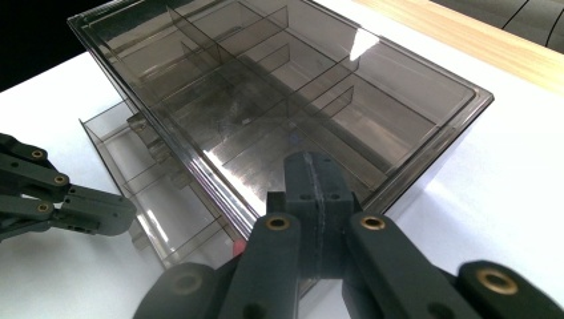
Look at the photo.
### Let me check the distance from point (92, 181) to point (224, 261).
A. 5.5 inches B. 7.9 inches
A.

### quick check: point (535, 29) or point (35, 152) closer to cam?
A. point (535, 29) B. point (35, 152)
B.

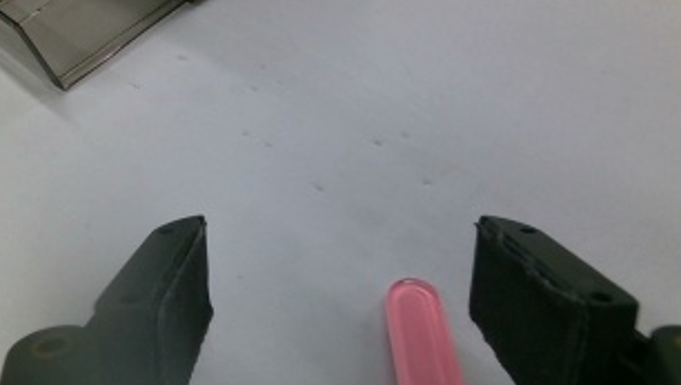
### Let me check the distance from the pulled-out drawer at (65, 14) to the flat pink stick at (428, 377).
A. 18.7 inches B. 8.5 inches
B.

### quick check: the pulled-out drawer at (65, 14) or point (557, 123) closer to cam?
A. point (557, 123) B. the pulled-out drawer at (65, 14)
A.

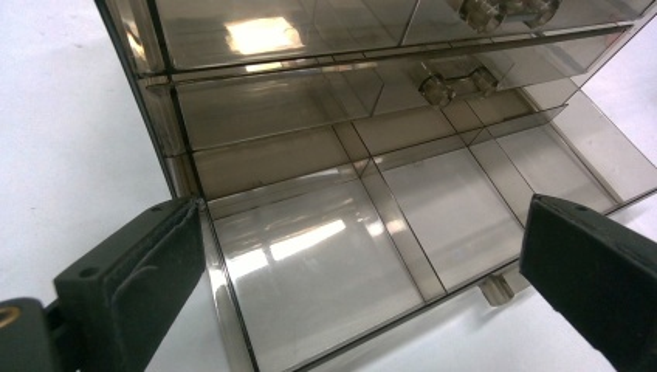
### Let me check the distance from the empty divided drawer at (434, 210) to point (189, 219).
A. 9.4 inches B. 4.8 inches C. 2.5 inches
B.

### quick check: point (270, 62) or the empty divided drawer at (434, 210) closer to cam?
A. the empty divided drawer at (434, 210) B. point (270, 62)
B.

